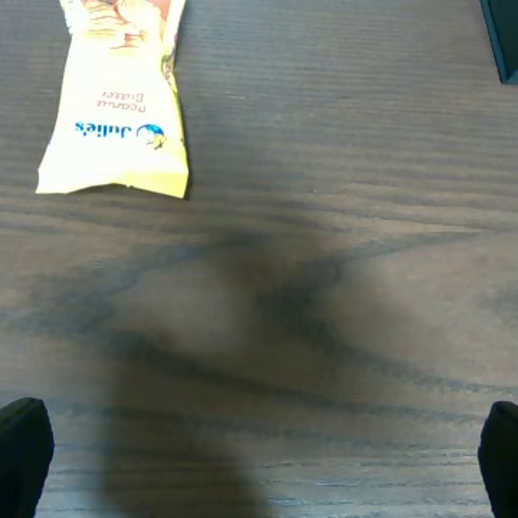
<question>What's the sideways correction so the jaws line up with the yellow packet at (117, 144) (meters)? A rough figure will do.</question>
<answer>left by 0.06 meters</answer>
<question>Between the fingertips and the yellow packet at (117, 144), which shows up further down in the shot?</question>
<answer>the fingertips</answer>
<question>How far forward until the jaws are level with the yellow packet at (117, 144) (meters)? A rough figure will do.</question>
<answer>about 0.14 meters</answer>
